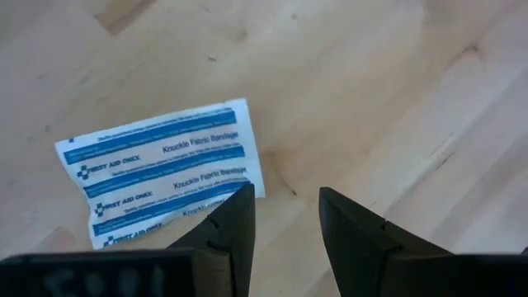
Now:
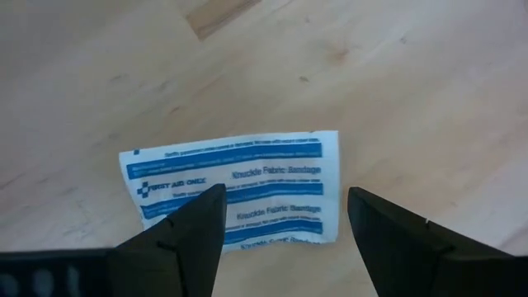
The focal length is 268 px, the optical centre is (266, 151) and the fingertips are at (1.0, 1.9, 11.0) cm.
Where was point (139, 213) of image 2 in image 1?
[83, 194]
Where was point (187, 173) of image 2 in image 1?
[121, 153]
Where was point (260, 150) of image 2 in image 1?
[184, 125]
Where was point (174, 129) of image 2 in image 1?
[103, 115]
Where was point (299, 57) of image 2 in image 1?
[204, 41]
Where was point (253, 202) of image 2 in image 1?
[187, 171]
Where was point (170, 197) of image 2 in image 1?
[109, 176]
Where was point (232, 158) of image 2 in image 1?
[160, 135]
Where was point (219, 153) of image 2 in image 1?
[148, 132]
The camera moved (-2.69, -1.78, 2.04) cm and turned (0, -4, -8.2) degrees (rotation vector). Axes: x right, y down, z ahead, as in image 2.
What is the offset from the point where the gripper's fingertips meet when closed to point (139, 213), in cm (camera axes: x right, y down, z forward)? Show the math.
In image 1: (83, 194)
Lens distortion: small
Corrected for the turn = (83, 194) rotated by (0, 4, 8.2) degrees = (105, 168)
Parallax in y = 168 − 213 = -45 px
Pixels from centre = 168 − 151 = 17 px
Depth = (focal length × move down − pixels from centre × move ahead) / parallax = (268 × (-1.78) − 17 × 2.04) / (-45) = (-477.04 − 34.68) / (-45) = -511.72 / (-45) = 11.4 cm
Right of the camera = (x − centre x) × depth / focal length = (139 − 266) × 11.4 / 268 = -5.4 cm
Down from the camera = (y − centre y) × depth / focal length = (213 − 151) × 11.4 / 268 = 2.6 cm
From the fingertips = (right, down, depth) − fingertips = (-5.4, 2.6, 11.4) − (1.0, 1.9, 11.0) = (-6.4, 0.7, 0.4) cm
Between the fingers? no
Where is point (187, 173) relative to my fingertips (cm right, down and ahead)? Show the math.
In image 1: (121, 153)
Lens distortion: small
Corrected for the turn = (121, 153) rotated by (0, 4, 8.2) degrees = (145, 134)
Parallax in x = 145 − 187 = -42 px
Pixels from centre = 145 − 266 = -121 px
Depth = (focal length × move right − pixels from centre × move ahead) / parallax = (268 × (-2.69) − (-121) × 2.04) / (-42) = (-720.92 − (-246.84)) / (-42) = -474.08 / (-42) = 11.3 cm
Right of the camera = (x − centre x) × depth / focal length = (187 − 266) × 11.3 / 268 = -3.3 cm
Down from the camera = (y − centre y) × depth / focal length = (173 − 151) × 11.3 / 268 = 0.9 cm
From the fingertips = (right, down, depth) − fingertips = (-3.3, 0.9, 11.3) − (1.0, 1.9, 11.0) = (-4.3, -1.0, 0.3) cm
Between the fingers? maybe
